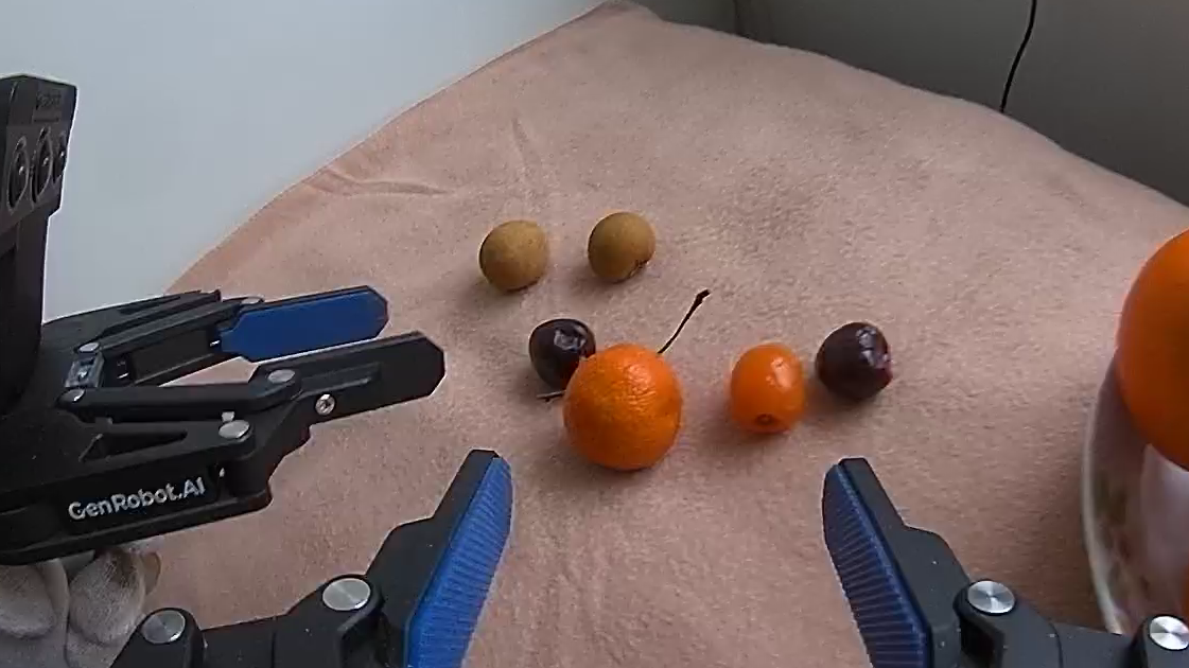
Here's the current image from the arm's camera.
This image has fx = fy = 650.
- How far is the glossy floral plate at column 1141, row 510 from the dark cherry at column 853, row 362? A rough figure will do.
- The distance of the glossy floral plate at column 1141, row 510 from the dark cherry at column 853, row 362 is about 10 centimeters.
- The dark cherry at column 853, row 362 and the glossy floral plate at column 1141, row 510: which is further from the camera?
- Comparing how far the dark cherry at column 853, row 362 and the glossy floral plate at column 1141, row 510 are from the camera, the farther is the dark cherry.
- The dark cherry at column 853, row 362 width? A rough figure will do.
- The breadth of the dark cherry at column 853, row 362 is about 2 centimeters.
